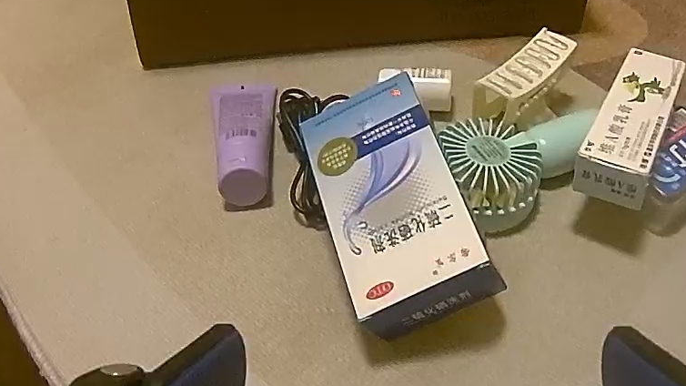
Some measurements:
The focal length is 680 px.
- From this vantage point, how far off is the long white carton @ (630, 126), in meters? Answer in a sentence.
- It's about 0.364 meters away.
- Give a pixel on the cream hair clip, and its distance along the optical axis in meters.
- (525, 72), 0.419 meters
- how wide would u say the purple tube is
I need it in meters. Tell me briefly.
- About 0.034 meters across.
